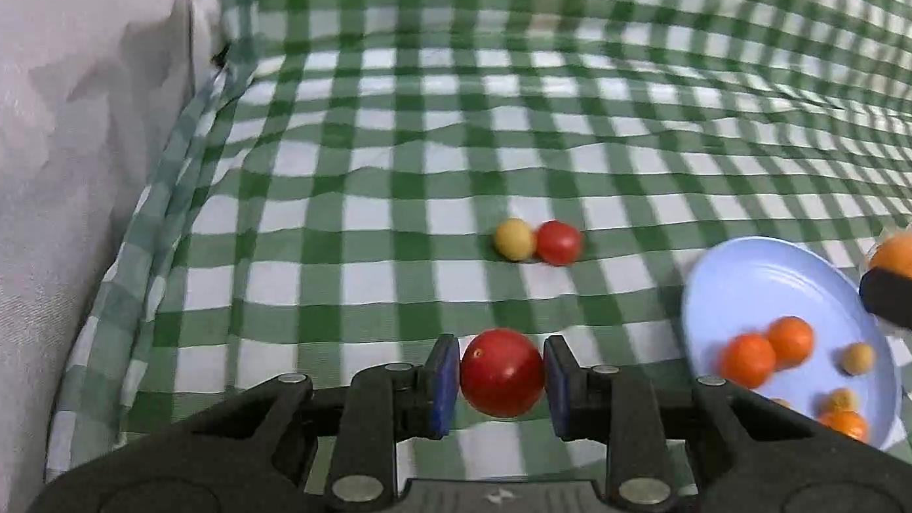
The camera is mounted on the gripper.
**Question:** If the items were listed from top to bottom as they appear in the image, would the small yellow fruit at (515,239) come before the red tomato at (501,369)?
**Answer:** yes

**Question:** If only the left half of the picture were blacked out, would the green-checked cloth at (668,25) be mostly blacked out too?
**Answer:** no

